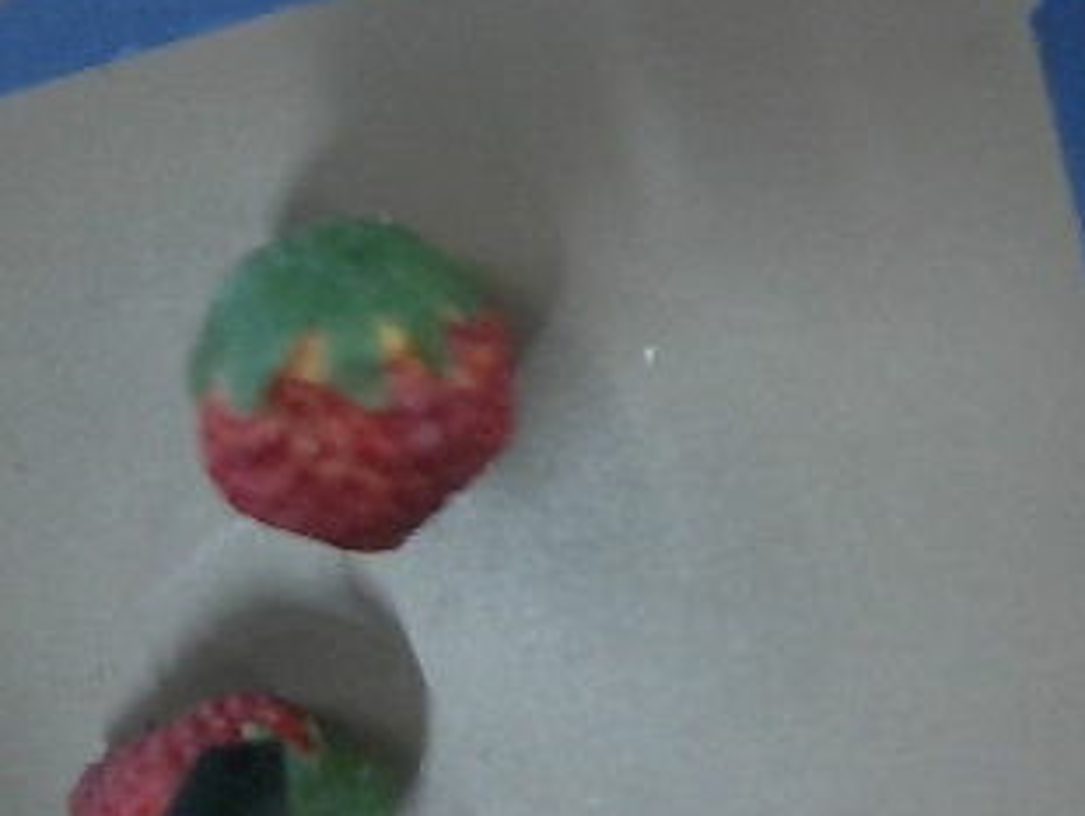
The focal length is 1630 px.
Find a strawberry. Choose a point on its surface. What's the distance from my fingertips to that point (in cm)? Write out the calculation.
Where the fingertips would meet: pixel (772, 772), depth ≈ 16.0 cm
Strawberry: pixel (351, 358), depth ≈ 16.3 cm
Forward = object depth - fingertip depth = 16.3 - 16.0 = 0.3 cm
Right of the fingertips ≈ -4.2 cm
Down from the fingertips ≈ -4.1 cm
Total distance = √(forward² + right² + down²) = √(0.3² + (-4.2)² + (-4.1)²) = 5.9 cm
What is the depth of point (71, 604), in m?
0.19
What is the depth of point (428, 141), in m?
0.17
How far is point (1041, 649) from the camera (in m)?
0.18
